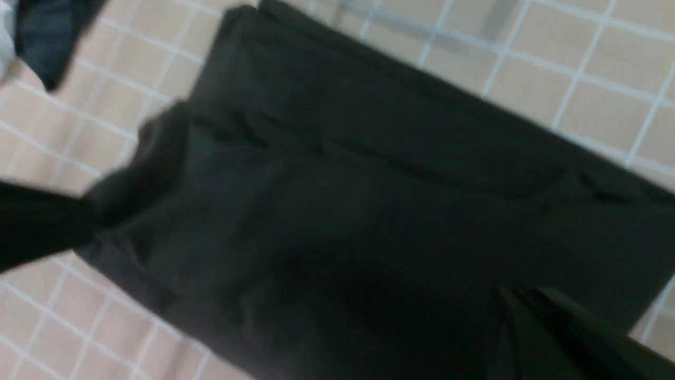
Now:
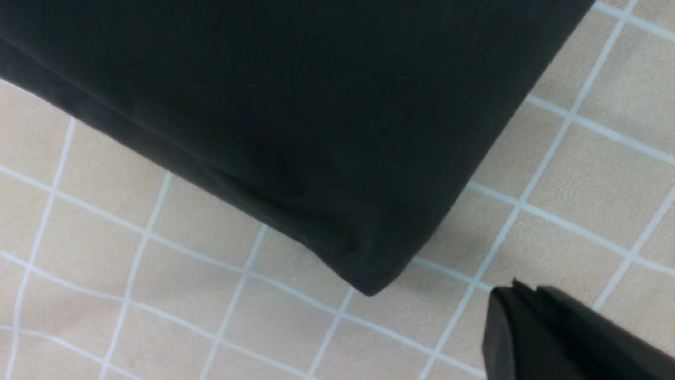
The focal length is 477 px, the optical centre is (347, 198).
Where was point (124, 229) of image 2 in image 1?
out of view
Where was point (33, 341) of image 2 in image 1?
out of view
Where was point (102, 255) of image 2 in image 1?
out of view
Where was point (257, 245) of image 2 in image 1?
out of view
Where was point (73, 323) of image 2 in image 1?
out of view
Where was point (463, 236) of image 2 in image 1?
out of view
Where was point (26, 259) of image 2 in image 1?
out of view
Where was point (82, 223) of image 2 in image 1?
out of view
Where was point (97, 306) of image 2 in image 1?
out of view
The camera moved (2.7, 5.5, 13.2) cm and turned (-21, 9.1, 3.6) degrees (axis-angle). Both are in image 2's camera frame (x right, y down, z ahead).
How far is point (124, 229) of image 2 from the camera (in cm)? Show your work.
Match in image 1: out of view, so can't triangulate
Depth by eye ~ 22.1 cm
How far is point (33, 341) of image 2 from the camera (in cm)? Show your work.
Match in image 1: out of view, so can't triangulate
Depth by eye ~ 24.5 cm
